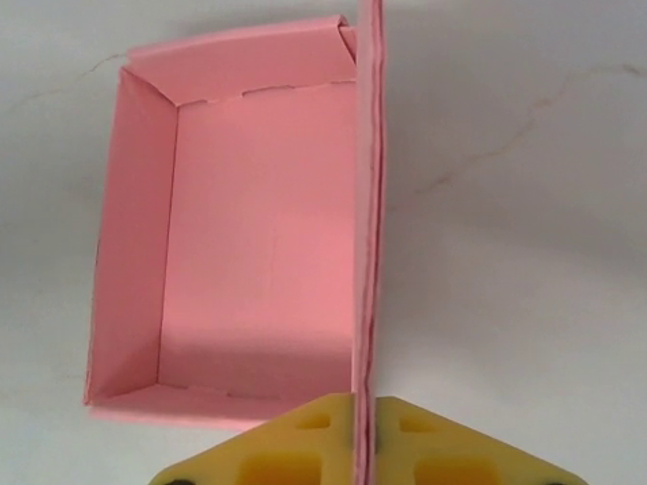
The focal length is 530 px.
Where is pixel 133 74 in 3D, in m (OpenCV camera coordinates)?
(-0.085, -0.075, 0.241)

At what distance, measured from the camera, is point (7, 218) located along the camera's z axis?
0.944ft

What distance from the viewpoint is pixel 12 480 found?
258 millimetres

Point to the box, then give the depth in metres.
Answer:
(255,247), 0.243 metres

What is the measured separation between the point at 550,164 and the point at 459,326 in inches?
3.21

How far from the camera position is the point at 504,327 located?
21.8 cm

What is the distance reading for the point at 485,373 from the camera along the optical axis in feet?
0.71

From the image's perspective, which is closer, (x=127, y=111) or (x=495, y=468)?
(x=495, y=468)

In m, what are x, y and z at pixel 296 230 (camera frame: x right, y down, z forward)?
(-0.012, -0.006, 0.239)

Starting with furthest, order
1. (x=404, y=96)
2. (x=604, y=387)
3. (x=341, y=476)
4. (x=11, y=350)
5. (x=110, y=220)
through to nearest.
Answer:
(x=11, y=350), (x=404, y=96), (x=110, y=220), (x=604, y=387), (x=341, y=476)

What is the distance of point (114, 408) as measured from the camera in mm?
215

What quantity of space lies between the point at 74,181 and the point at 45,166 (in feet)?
0.07

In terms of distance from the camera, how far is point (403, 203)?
0.783 feet

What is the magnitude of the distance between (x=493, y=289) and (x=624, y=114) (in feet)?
0.32

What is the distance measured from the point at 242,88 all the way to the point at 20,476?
8.21 inches

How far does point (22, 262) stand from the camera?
0.28 meters

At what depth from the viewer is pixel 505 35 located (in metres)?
0.24

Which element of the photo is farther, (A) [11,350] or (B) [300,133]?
(A) [11,350]
